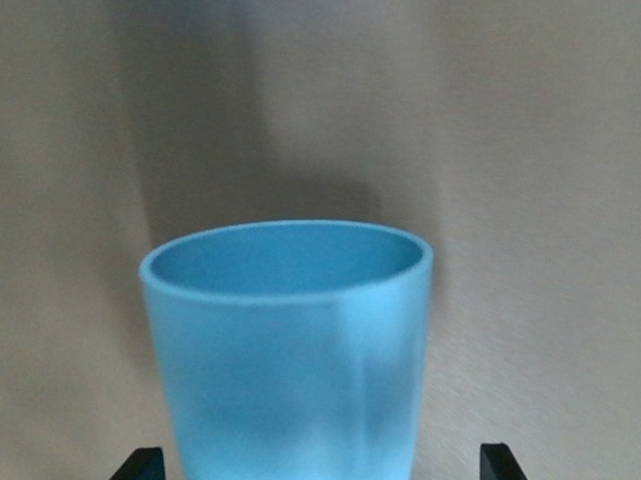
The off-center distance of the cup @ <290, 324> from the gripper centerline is 0.006 m to the left.
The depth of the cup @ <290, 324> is 0.125 m.
